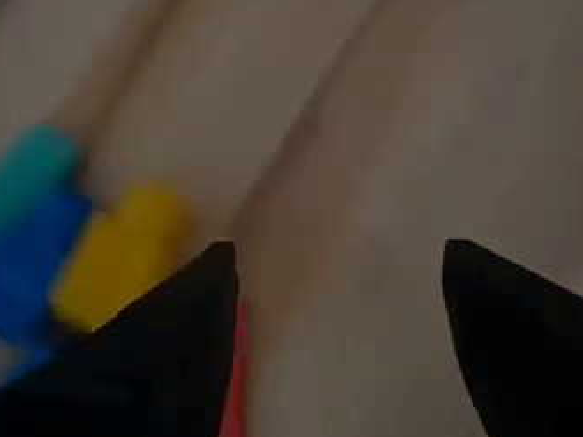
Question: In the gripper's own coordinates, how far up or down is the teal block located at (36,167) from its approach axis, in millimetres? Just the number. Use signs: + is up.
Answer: -24

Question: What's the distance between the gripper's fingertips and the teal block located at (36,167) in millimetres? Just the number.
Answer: 167

